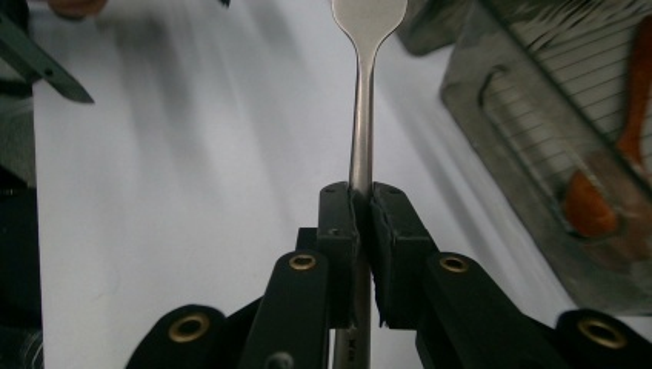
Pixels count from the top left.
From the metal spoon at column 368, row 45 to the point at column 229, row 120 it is 6 inches.
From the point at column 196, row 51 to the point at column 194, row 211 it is 5 inches.
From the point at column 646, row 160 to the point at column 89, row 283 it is 13 inches.
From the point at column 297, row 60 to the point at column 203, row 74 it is 3 inches.
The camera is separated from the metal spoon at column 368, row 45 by 4 inches.
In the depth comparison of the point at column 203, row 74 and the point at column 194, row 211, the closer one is the point at column 194, row 211.
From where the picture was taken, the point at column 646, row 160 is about 7 inches away.
